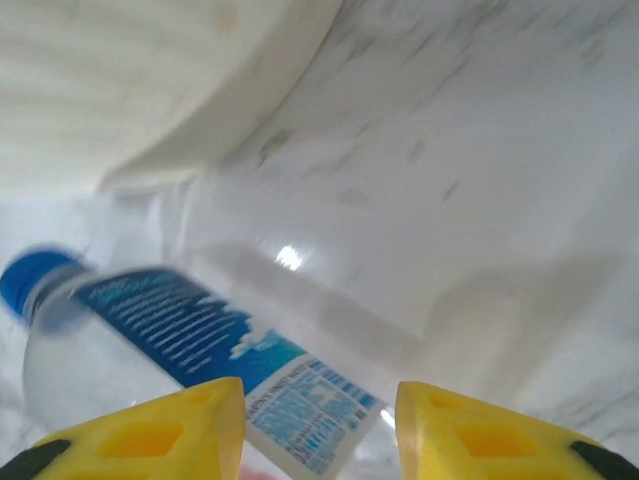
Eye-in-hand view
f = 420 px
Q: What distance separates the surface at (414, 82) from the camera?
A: ~4.5in
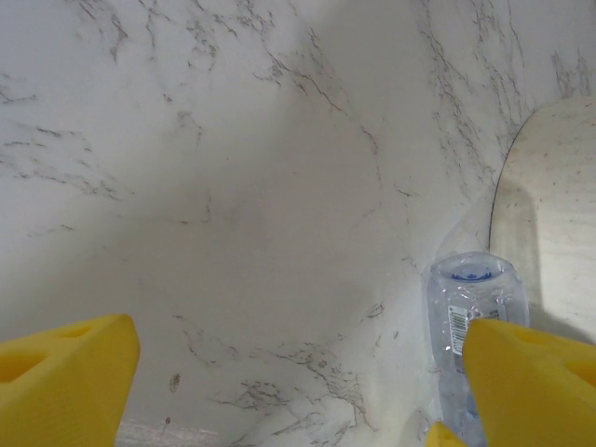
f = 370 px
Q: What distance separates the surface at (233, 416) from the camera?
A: ~6.5in
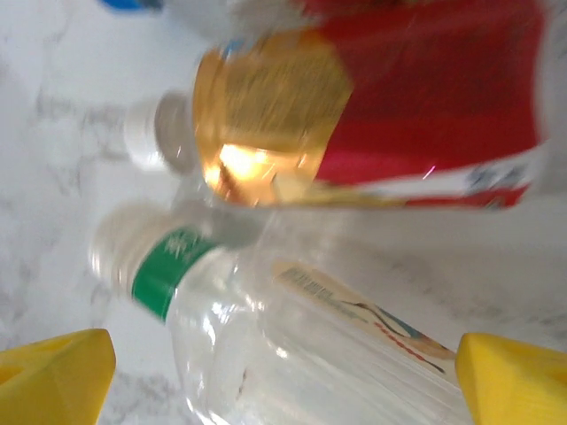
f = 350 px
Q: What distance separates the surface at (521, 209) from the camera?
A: ~5.0in
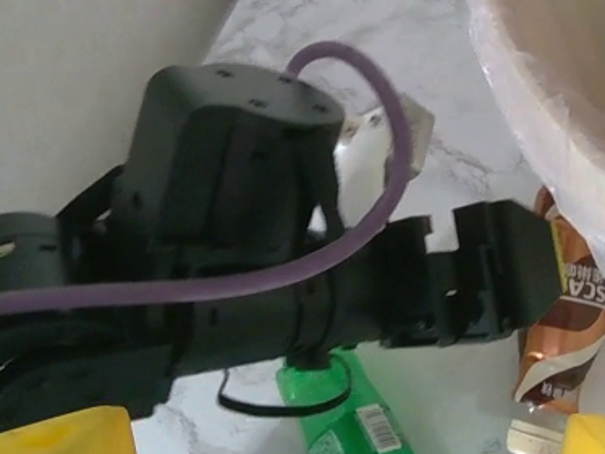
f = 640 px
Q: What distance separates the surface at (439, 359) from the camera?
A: ~17.1in
